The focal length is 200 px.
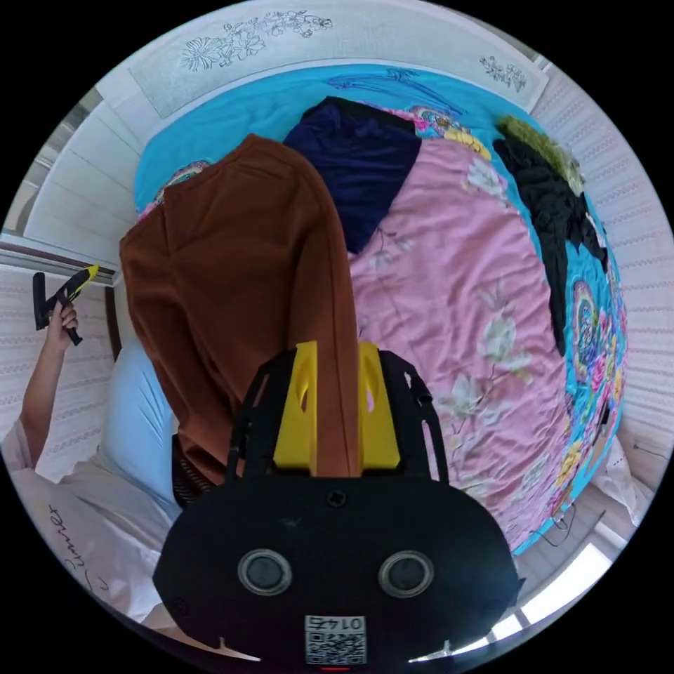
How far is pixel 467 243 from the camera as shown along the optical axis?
254 millimetres

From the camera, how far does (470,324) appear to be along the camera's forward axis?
10.38 inches

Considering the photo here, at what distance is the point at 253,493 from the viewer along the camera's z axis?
44 mm

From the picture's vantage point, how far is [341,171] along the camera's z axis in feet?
0.785

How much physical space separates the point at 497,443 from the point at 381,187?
495mm

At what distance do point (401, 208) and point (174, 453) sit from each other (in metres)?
0.705

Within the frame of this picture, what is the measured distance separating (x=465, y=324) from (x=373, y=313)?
0.145 meters

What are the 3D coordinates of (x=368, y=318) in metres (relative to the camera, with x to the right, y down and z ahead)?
(0.039, -0.036, 0.261)

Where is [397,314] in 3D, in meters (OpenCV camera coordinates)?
(0.079, -0.041, 0.261)

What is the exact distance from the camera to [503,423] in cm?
27.4

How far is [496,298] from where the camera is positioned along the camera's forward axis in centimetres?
26.0

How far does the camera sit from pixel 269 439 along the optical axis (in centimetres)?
6.5

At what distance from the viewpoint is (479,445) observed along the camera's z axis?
28.0 cm

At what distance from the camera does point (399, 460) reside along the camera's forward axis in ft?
0.194

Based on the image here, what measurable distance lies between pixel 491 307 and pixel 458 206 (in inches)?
7.09

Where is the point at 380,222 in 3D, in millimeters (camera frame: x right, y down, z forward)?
(62, -179, 254)

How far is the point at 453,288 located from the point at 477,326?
7.0cm

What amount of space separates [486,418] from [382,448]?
1.101ft
